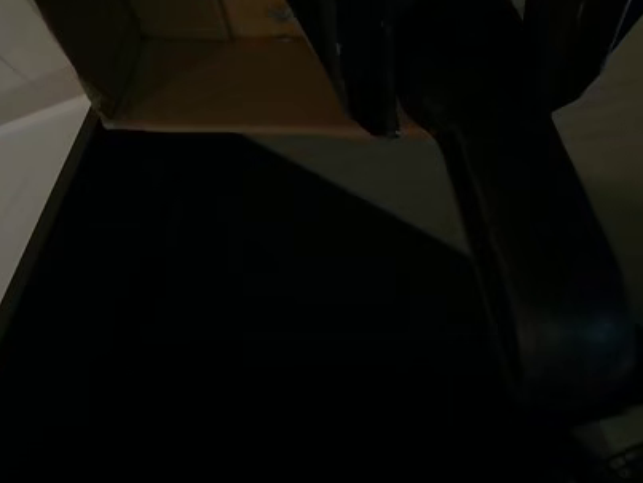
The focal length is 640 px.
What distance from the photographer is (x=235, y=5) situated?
790 millimetres

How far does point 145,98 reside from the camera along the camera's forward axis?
0.818 metres

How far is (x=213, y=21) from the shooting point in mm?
813

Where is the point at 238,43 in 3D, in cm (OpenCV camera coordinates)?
(-10.7, -25.9, 83.3)

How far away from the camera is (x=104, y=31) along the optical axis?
2.558 ft

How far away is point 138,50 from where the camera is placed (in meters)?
0.851

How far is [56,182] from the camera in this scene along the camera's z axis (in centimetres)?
82.4

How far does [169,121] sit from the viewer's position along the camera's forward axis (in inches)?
31.31

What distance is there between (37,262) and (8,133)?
335mm

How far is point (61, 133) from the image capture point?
2.911 feet

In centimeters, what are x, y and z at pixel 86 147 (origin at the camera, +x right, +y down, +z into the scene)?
(-29.3, -12.0, 83.4)

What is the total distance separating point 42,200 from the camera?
2.713ft

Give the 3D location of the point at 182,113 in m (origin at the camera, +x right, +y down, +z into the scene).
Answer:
(-0.169, -0.158, 0.799)

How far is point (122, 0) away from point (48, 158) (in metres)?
0.229
